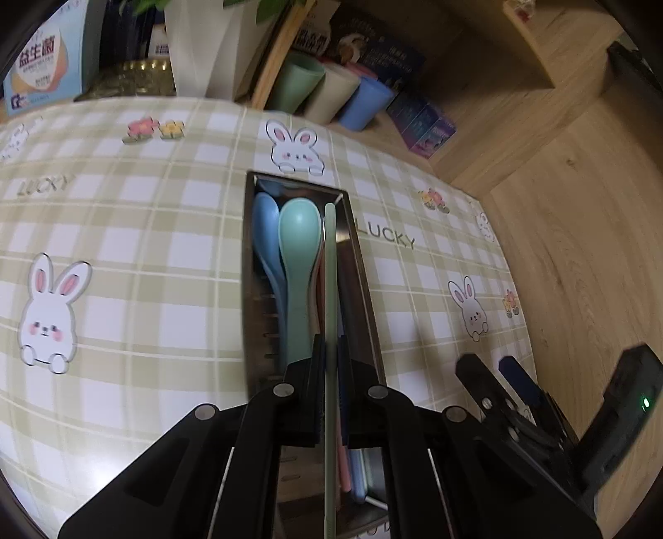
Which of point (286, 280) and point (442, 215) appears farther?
point (442, 215)

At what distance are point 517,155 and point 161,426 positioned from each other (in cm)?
68.5

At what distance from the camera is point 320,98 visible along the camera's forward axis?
34.0 centimetres

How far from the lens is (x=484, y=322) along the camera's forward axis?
1.067 feet

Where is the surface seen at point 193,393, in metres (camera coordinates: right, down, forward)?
(-0.091, 0.079, 0.140)

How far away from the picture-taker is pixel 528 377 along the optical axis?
16.1 centimetres

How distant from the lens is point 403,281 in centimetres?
27.3

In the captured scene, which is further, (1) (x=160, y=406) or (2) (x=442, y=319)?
(2) (x=442, y=319)

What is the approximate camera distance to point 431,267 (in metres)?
0.31

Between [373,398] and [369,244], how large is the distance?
217mm

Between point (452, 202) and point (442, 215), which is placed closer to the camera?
point (442, 215)

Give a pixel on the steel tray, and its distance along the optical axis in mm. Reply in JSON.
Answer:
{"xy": [364, 290], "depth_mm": 193}

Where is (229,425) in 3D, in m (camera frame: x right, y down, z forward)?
(-0.030, 0.045, 0.063)

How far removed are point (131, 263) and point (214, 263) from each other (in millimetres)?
69

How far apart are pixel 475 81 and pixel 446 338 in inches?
22.08

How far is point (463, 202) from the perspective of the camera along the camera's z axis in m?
0.47

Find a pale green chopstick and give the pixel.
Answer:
(330, 264)

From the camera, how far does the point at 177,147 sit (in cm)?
21.3

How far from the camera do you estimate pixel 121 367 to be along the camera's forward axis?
121 mm

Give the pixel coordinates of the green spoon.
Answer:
[299,248]
